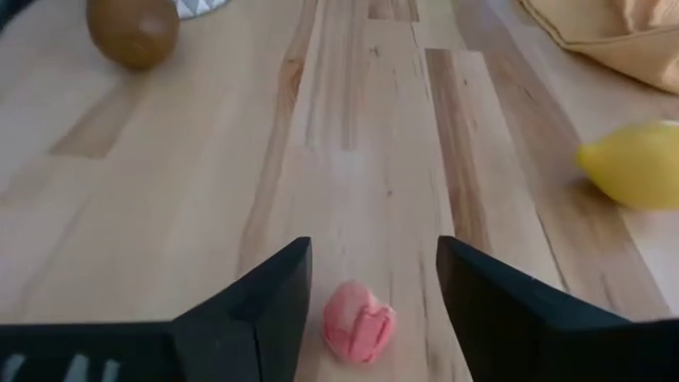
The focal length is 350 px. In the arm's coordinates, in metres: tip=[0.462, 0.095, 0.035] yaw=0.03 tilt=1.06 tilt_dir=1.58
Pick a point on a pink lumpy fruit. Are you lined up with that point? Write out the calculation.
Pink lumpy fruit: at (359, 318)
Going straight down, the gripper lands at: (373, 283)
Error right in the picture ≈ -0.005 m
Error up in the picture ≈ -0.012 m
Picture right, in the arm's axes = (cos(yaw), sin(yaw)) = (cos(0.03), sin(0.03)) = (1.000, 0.030)
Picture up, in the arm's axes = (-sin(yaw), cos(yaw)) = (-0.030, 1.000)
Move = error right × picture right + error up × picture up = -0.005 × (1.000, 0.030) + (-0.012) × (-0.030, 1.000) = (-0.005, -0.012) m
New position = tip + move = (0.462, 0.095) + (-0.005, -0.012) = (0.457, 0.083) m
Distance to move = √((-0.005)² + (-0.012)²) = 0.013 m
Lined up (within 0.02 m)? 0.013 < 0.02, so yes
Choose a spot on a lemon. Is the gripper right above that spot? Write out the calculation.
Lemon: at (628, 162)
Going straight down, the gripper lands at: (373, 283)
Error right in the picture ≈ 0.123 m
Error up in the picture ≈ 0.061 m
Picture right, in the arm's axes = (cos(yaw), sin(yaw)) = (cos(0.03), sin(0.03)) = (1.000, 0.030)
Picture up, in the arm's axes = (-sin(yaw), cos(yaw)) = (-0.030, 1.000)
Move = error right × picture right + error up × picture up = 0.123 × (1.000, 0.030) + 0.061 × (-0.030, 1.000) = (0.121, 0.065) m
New position = tip + move = (0.462, 0.095) + (0.121, 0.065) = (0.583, 0.160) m
Distance to move = √(0.121² + 0.065²) = 0.137 m
Lined up (within 0.02 m)? 0.137 ≥ 0.02, so no
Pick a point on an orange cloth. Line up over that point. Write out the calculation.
Orange cloth: at (621, 31)
Going straight down, the gripper lands at: (373, 283)
Error right in the picture ≈ 0.186 m
Error up in the picture ≈ 0.195 m
Picture right, in the arm's axes = (cos(yaw), sin(yaw)) = (cos(0.03), sin(0.03)) = (1.000, 0.030)
Picture up, in the arm's axes = (-sin(yaw), cos(yaw)) = (-0.030, 1.000)
Move = error right × picture right + error up × picture up = 0.186 × (1.000, 0.030) + 0.195 × (-0.030, 1.000) = (0.180, 0.201) m
New position = tip + move = (0.462, 0.095) + (0.180, 0.201) = (0.642, 0.296) m
Distance to move = √(0.180² + 0.201²) = 0.270 m
Lined up already (within 0.02 m)? 0.270 ≥ 0.02, so no
